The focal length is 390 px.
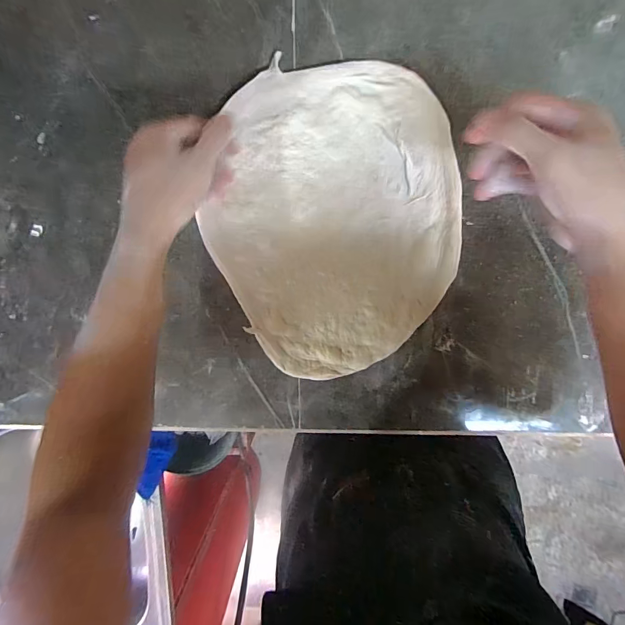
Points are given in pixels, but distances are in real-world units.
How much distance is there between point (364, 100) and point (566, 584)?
6.255 ft

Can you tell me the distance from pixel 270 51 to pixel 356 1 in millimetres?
104

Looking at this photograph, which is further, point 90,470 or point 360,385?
point 360,385

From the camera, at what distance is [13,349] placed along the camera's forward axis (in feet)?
1.686

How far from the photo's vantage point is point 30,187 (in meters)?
0.472

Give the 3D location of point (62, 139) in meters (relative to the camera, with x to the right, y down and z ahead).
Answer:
(-0.296, -0.205, 0.466)

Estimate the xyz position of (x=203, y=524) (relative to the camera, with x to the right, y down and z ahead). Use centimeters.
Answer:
(-28.3, 54.8, 101.8)

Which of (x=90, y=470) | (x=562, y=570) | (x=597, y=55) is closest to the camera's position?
(x=90, y=470)

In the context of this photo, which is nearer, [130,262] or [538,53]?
[130,262]

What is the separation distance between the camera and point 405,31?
0.426 meters

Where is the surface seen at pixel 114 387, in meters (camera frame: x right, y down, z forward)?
(-0.177, 0.067, 0.352)

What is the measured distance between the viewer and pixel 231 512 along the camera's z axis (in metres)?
1.086

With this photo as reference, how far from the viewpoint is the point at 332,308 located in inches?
18.79

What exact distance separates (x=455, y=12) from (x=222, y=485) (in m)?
1.184

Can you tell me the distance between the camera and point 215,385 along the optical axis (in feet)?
1.679

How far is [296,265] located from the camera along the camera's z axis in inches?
18.65

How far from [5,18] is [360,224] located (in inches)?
18.78

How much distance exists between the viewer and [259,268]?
47.1 cm

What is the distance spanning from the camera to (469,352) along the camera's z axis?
48.4 cm

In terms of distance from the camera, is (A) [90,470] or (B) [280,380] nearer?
(A) [90,470]

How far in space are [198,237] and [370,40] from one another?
0.952 ft

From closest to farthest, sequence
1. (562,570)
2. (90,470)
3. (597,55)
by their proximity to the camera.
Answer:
(90,470), (597,55), (562,570)

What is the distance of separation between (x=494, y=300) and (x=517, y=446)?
1.301 metres
